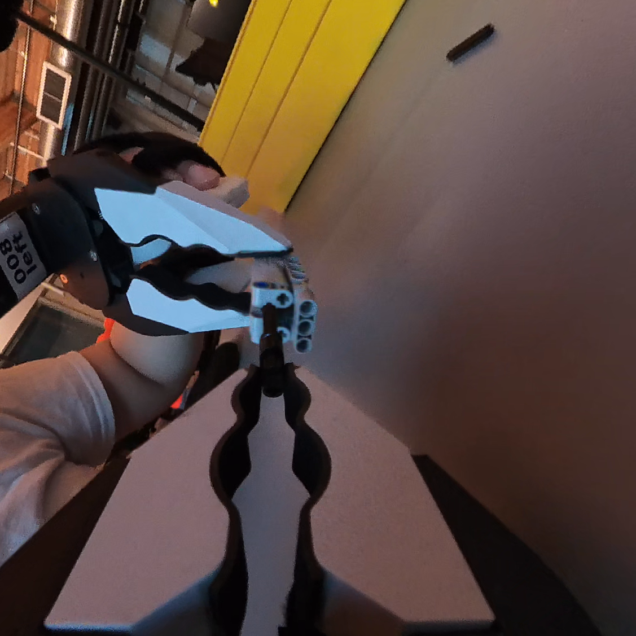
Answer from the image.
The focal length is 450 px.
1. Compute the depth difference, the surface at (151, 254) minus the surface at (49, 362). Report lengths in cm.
Around -20.6 cm
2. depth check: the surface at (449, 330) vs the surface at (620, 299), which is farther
The surface at (449, 330)
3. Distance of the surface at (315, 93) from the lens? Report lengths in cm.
Around 43.1 cm
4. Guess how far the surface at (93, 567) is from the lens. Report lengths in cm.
Around 6.2 cm
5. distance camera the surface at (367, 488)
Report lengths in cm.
Around 8.3 cm
